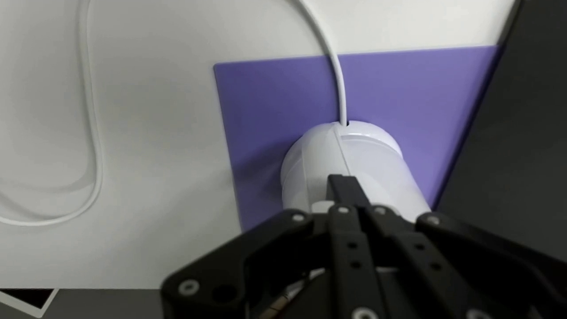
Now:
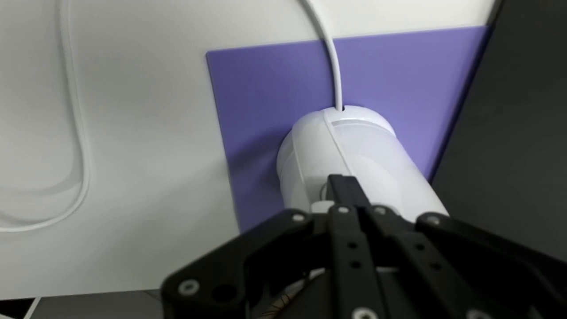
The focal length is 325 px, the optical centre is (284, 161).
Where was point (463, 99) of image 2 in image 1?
[472, 120]
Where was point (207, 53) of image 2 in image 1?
[215, 65]
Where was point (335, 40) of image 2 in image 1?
[340, 56]
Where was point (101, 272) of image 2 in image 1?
[109, 270]
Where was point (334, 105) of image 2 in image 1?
[338, 120]
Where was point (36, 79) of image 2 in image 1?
[56, 84]
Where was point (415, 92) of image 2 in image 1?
[422, 110]
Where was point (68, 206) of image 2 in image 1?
[81, 204]
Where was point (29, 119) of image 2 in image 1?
[49, 121]
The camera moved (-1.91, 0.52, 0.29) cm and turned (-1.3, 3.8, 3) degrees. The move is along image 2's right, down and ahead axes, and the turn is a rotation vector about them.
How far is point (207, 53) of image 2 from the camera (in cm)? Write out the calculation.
In image 1: (215, 65)
Lens distortion: small
Corrected for the turn = (215, 65) rotated by (1.3, -3.8, -3) degrees = (186, 60)
Shift in x = 186 - 207 = -21 px
Pixels from centre = 186 - 284 = -98 px
Depth = (focal length × move right - pixels from centre × move ahead) / shift = (325 × (-1.91) - (-98) × 0.29) / (-21) = (-620.75 - (-28.42)) / (-21) = -592.33 / (-21) = 28.2 cm
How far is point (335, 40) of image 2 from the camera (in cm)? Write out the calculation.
In image 1: (340, 56)
Lens distortion: small
Corrected for the turn = (340, 56) rotated by (1.3, -3.8, -3) degrees = (313, 47)
Shift in x = 313 - 335 = -22 px
Pixels from centre = 313 - 284 = 29 px
Depth = (focal length × move right - pixels from centre × move ahead) / shift = (325 × (-1.91) - 29 × 0.29) / (-22) = (-620.75 - 8.41) / (-22) = -629.16 / (-22) = 28.6 cm
